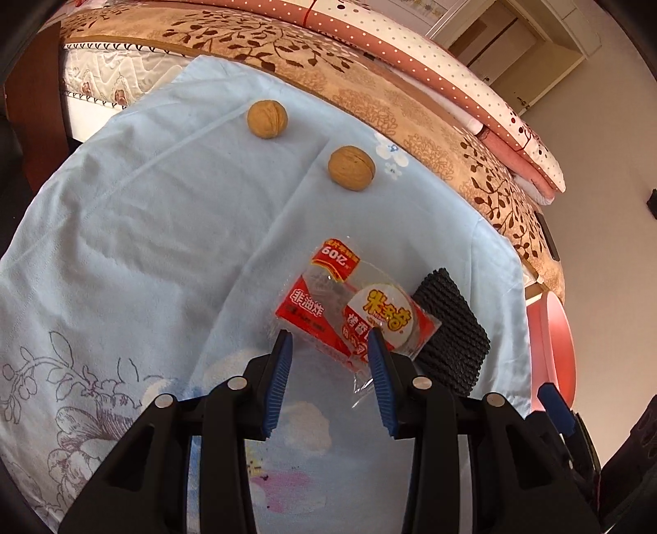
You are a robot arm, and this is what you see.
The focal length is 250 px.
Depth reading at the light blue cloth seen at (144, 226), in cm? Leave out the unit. 11.4
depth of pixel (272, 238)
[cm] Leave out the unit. 15.2
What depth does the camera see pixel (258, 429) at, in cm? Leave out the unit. 6.2
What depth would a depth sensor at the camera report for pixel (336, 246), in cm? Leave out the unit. 13.5
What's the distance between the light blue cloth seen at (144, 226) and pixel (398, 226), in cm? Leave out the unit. 19.4
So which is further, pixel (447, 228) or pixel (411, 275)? pixel (447, 228)
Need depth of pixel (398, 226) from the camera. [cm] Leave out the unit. 21.4
